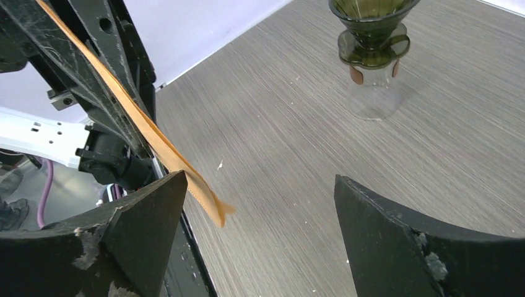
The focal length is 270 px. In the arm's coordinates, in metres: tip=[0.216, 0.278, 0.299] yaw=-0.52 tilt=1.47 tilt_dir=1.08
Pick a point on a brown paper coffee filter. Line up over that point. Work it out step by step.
Brown paper coffee filter: at (172, 159)
Spot straight below the gripper: (322, 267)
Error right in the picture ≈ -0.046 m
Error up in the picture ≈ 0.012 m
Picture right, in the arm's axes = (cos(yaw), sin(yaw)) = (cos(-0.52), sin(-0.52)) = (0.868, -0.497)
Picture up, in the arm's axes = (-sin(yaw), cos(yaw)) = (0.497, 0.868)
Move = error right × picture right + error up × picture up = -0.046 × (0.868, -0.497) + 0.012 × (0.497, 0.868) = (-0.034, 0.033) m
New position = tip + move = (0.216, 0.278) + (-0.034, 0.033) = (0.182, 0.311) m
Distance to move = √((-0.034)² + 0.033²) = 0.047 m
Already lined up (within 0.02 m)? 0.047 ≥ 0.02, so no
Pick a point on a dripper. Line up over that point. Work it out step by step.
Dripper: at (374, 40)
Spot straight below the gripper: (322, 267)
Error right in the picture ≈ 0.115 m
Error up in the picture ≈ 0.233 m
Picture right, in the arm's axes = (cos(yaw), sin(yaw)) = (cos(-0.52), sin(-0.52)) = (0.868, -0.497)
Picture up, in the arm's axes = (-sin(yaw), cos(yaw)) = (0.497, 0.868)
Move = error right × picture right + error up × picture up = 0.115 × (0.868, -0.497) + 0.233 × (0.497, 0.868) = (0.216, 0.145) m
New position = tip + move = (0.216, 0.278) + (0.216, 0.145) = (0.432, 0.423) m
Distance to move = √(0.216² + 0.145²) = 0.260 m
Already lined up (within 0.02 m)? 0.260 ≥ 0.02, so no
